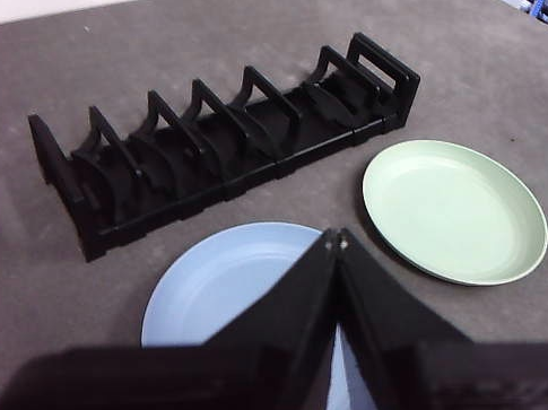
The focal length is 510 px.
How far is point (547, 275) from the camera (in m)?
0.529
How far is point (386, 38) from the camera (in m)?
0.851
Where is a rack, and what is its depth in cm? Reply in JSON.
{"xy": [125, 188], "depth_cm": 48.6}
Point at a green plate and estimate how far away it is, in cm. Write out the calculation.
Position in the image: (446, 205)
Opposite edges: (368, 169), (542, 256)
Size in pixels = √((542 - 368)² + (256 - 169)²) = 195 px
Physical size ≈ 20.0 cm
Depth = focal length · physical size / size in pixels = 510 · 20.0 / 195 = 52.3 cm
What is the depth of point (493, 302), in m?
0.493
